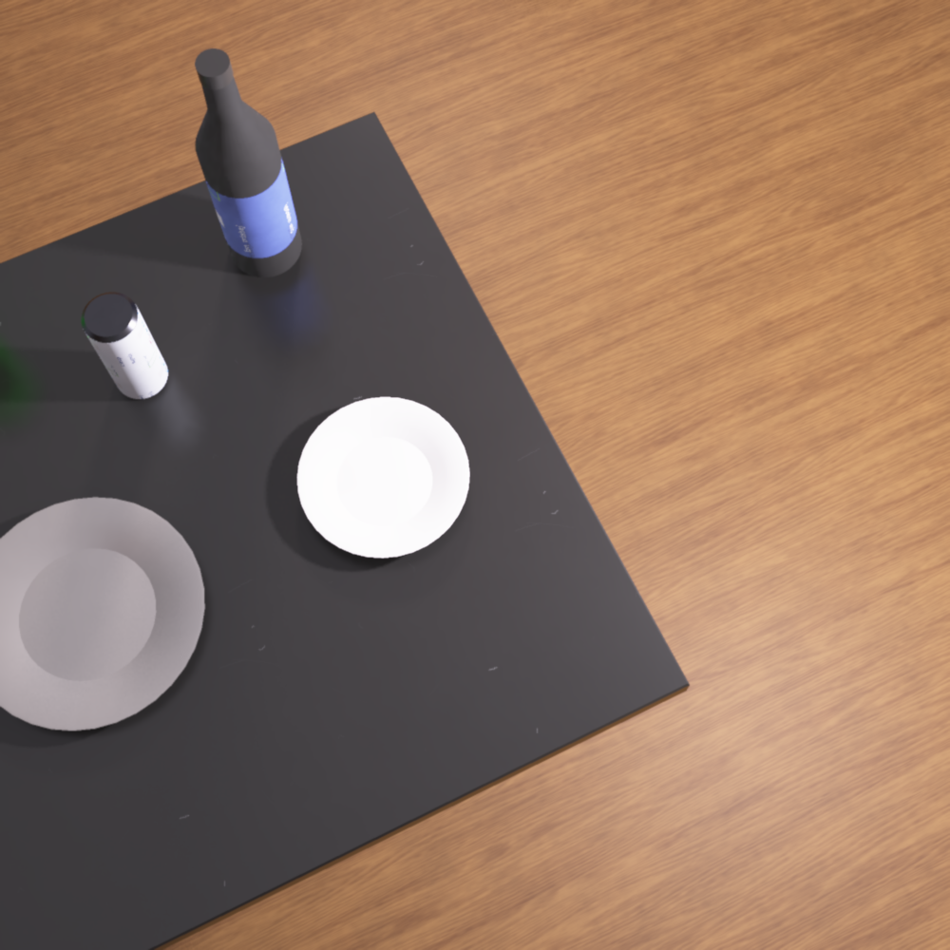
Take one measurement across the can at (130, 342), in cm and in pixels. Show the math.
True size: about 5.0 cm
Edge pixels: (101, 357), (149, 333)
Apparent size = sqrt((149 - 101)^2 + (357 - 333)^2) = 54 px
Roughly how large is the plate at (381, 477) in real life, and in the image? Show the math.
True size: about 16.6 cm
Edge pixels: (301, 499), (465, 455)
Apparent size = sqrt((465 - 301)^2 + (499 - 455)^2) = 170 px
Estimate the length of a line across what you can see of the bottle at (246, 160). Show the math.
True size: about 7.4 cm
Edge pixels: (203, 175), (278, 150)
Apparent size = sqrt((278 - 203)^2 + (175 - 150)^2) = 79 px
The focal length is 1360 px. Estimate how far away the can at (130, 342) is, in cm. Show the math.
Distance = focal length * true size / apparent size = 1360 * 5.0 / 54 = 125.9 cm
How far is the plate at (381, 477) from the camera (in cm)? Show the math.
Distance = focal length * true size / apparent size = 1360 * 16.6 / 170 = 132.8 cm
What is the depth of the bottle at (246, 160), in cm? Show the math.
Distance = focal length * true size / apparent size = 1360 * 7.4 / 79 = 127.4 cm
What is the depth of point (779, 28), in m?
2.375
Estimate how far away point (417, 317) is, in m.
1.409
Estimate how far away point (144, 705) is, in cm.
124.9
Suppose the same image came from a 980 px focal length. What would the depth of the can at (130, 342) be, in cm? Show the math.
Distance = focal length * true size / apparent size = 980 * 5.0 / 54 = 90.7 cm
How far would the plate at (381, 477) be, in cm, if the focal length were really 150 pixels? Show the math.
Distance = focal length * true size / apparent size = 150 * 16.6 / 170 = 14.6 cm
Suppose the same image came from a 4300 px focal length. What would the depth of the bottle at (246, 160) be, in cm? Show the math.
Distance = focal length * true size / apparent size = 4300 * 7.4 / 79 = 402.8 cm
